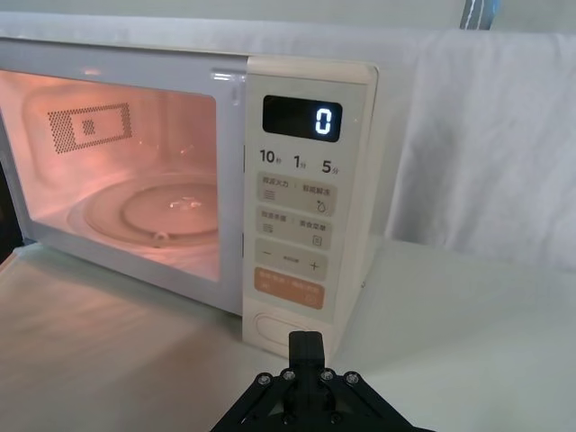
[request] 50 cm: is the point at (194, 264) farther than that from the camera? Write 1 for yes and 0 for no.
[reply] 0
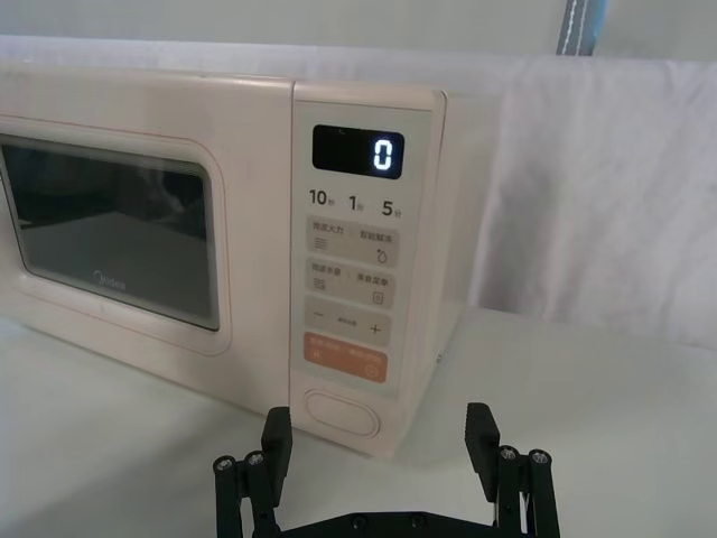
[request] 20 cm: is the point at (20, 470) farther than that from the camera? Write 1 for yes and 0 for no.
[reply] 1
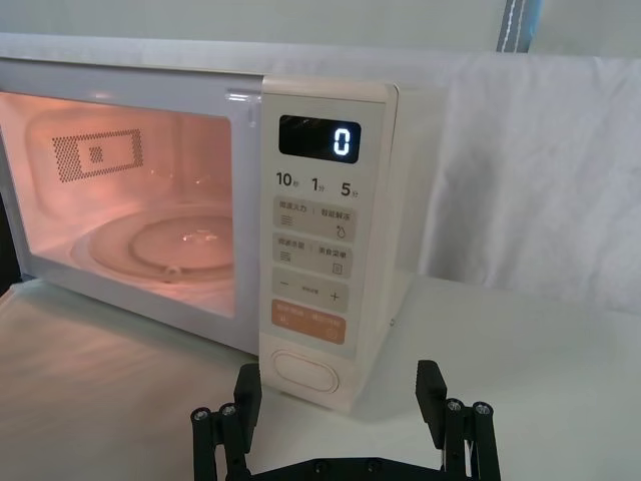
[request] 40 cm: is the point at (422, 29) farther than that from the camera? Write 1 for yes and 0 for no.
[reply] 1
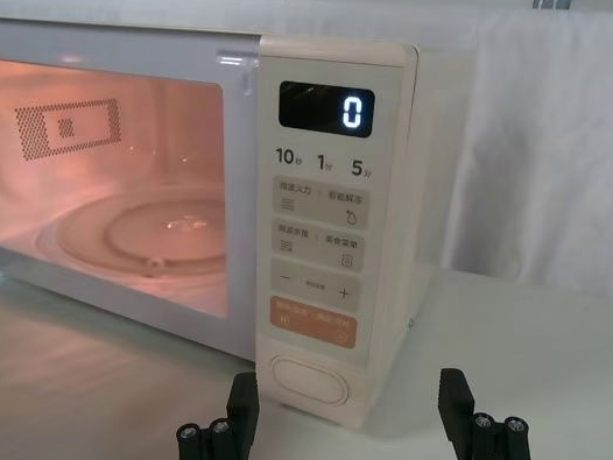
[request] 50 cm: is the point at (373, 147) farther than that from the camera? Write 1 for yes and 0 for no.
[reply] 0
